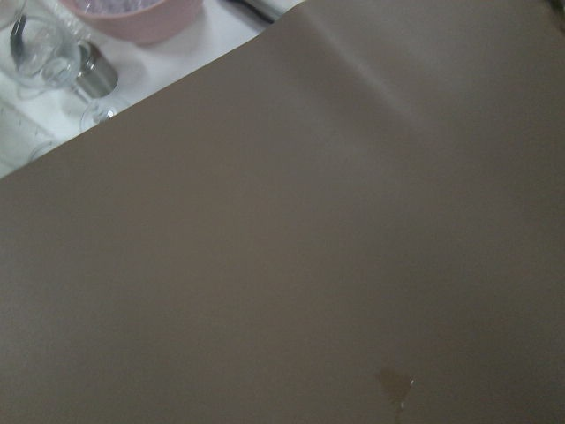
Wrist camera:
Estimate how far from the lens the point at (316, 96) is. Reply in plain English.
In camera coordinates, the point at (316, 96) has a depth of 38.4cm.
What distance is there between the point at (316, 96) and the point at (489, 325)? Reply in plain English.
The segment joining the point at (316, 96) and the point at (489, 325) has a length of 24.3cm.
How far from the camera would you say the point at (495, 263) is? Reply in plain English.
Seen from the camera, the point at (495, 263) lies at a depth of 32.7cm.
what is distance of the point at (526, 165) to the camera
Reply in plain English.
The picture puts the point at (526, 165) at a depth of 34.8cm.
